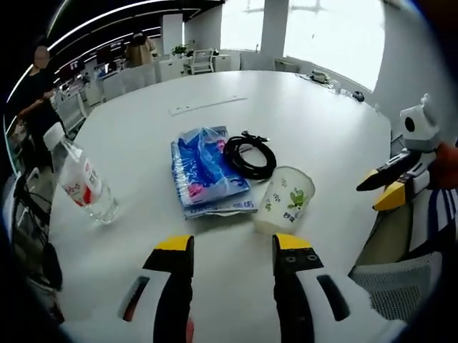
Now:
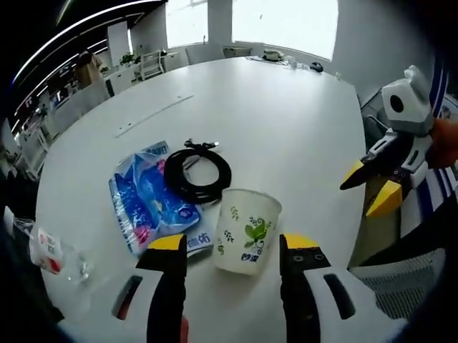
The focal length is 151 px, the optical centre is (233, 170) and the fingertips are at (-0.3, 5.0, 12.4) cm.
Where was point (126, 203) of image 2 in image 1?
[185, 163]
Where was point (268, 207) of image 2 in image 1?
[307, 186]
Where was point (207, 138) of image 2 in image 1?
[260, 134]
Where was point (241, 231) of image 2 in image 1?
[287, 195]
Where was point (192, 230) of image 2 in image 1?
[239, 197]
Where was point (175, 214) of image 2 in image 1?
[228, 181]
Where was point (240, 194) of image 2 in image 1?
[289, 170]
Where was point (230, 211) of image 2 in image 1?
[280, 181]
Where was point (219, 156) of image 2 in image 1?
[269, 149]
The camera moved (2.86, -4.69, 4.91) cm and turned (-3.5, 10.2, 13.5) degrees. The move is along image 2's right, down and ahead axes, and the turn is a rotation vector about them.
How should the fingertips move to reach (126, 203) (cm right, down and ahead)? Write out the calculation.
Match in image 1: (185, 163)
Lens distortion: too large to triangulate
Depth ≈ 16.7 cm
Right of the camera ≈ -14.7 cm
Down from the camera ≈ 4.5 cm
From the fingertips = (right, down, depth) - fingertips = (-14.7, 4.5, 16.7) - (-0.3, 5.0, 12.4) = (-14.4, -0.5, 4.3) cm
Between the fingers? no
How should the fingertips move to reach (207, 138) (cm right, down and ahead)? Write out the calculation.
Match in image 1: (260, 134)
Lens distortion: small
With the camera's turn undone = (260, 134) rotated by (3.5, -10.2, -13.5) degrees = (223, 122)
Disparity in x = 223 - 207 = 16 px
Pixels from centre = 223 - 233 = -10 px
Depth = (focal length * move right - pixels from centre * move ahead) / disparity = (151 * 2.86 - (-10) * 4.91) / 16 = (431.86 - (-49.1)) / 16 = 480.96 / 16 = 30.1 cm
Right of the camera ≈ -5.3 cm
Down from the camera ≈ -6.6 cm
From the fingertips = (right, down, depth) - fingertips = (-5.3, -6.6, 30.1) - (-0.3, 5.0, 12.4) = (-5.0, -11.6, 17.7) cm
Between the fingers? no
